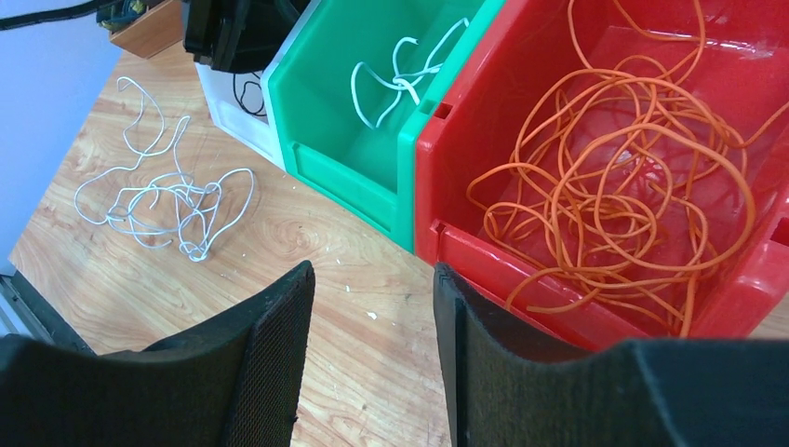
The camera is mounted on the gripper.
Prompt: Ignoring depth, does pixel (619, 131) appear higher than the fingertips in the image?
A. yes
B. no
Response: A

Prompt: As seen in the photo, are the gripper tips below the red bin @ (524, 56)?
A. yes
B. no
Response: A

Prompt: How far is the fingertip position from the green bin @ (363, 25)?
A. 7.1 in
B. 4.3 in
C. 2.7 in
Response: A

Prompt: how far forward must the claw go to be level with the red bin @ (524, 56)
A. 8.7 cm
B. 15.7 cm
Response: A

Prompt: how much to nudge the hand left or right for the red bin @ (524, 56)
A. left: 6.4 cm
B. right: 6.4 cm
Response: B

